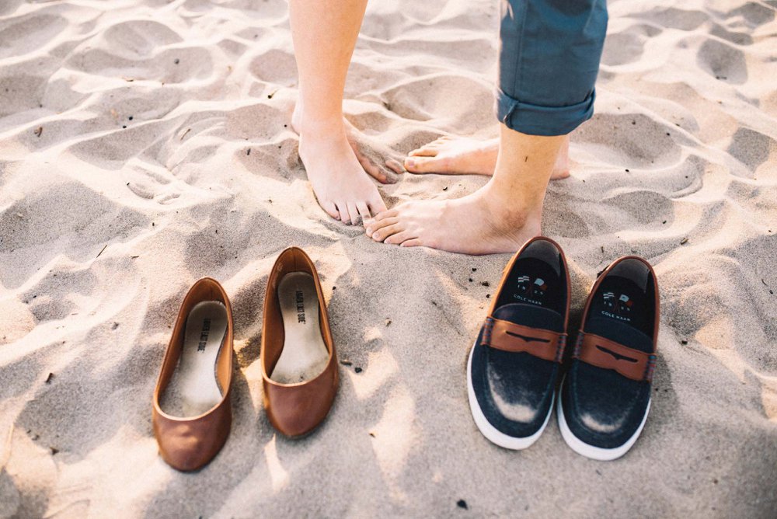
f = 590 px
### If you stretched a string from the brown leather flat shoe @ (196, 380) straight to the spot at (520, 281), how long would it be? Measure in metres. Roughly is fine. Just the number.
0.42

### Who's farther from the camera here, the spot at (520, 281) or the spot at (397, 428)?
spot at (520, 281)

### How far is the spot at (132, 352) to the spot at (397, 428)? Measure in metres. Roughly is fine. Just the number.
0.34

### how far away is the brown leather flat shoe @ (196, 380) from the camera in this shot
Measure in metres. Roughly is fine. Just the number.
0.71

### So how far away from us is the spot at (671, 408) in this picture? Measure in metres. Roughly is fine. Just the number.
0.68

